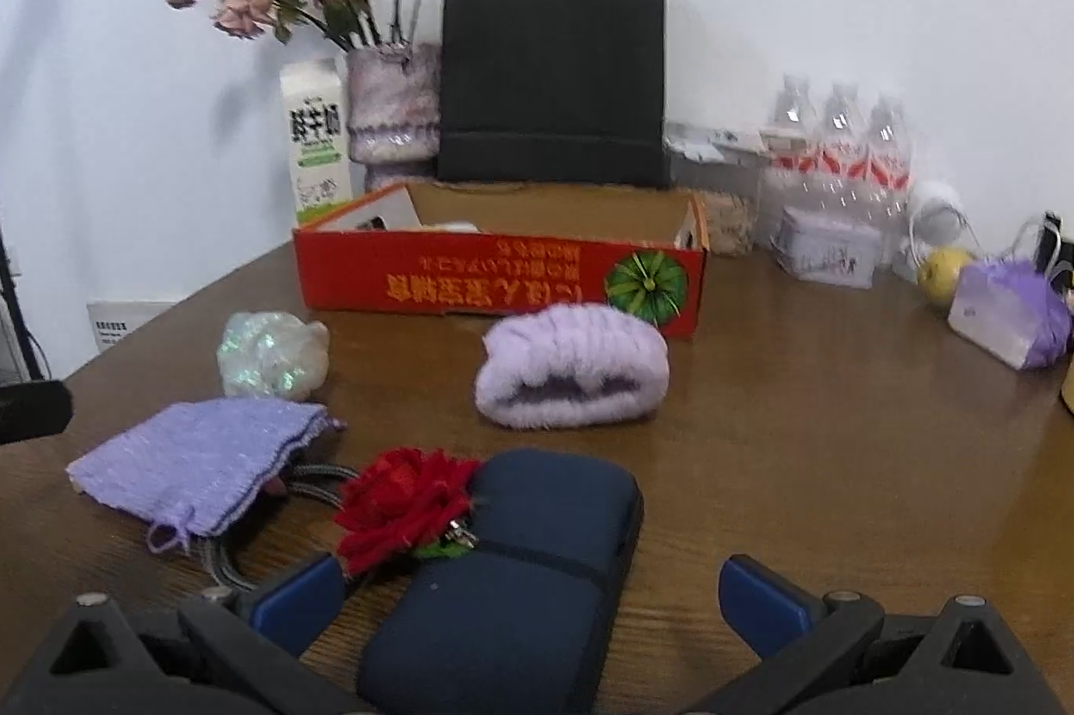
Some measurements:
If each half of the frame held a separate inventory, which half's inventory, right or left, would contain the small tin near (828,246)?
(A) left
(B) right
B

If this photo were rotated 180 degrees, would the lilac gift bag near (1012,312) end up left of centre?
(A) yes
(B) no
A

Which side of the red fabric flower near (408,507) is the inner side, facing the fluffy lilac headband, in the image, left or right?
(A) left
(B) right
B

